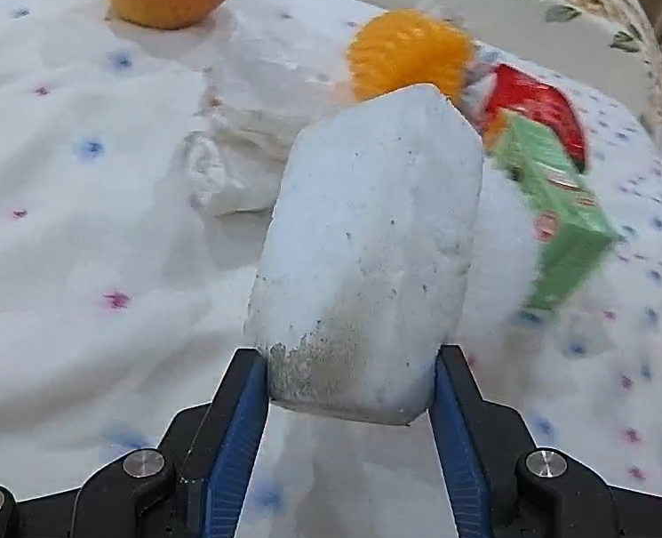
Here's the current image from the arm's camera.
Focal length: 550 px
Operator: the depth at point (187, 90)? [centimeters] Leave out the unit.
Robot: 27.2
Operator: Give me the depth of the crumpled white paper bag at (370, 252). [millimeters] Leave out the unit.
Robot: 112
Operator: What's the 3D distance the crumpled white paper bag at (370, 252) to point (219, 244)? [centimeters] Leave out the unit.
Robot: 10.8
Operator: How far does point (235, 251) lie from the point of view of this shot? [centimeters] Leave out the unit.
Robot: 20.8
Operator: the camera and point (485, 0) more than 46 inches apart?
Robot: No
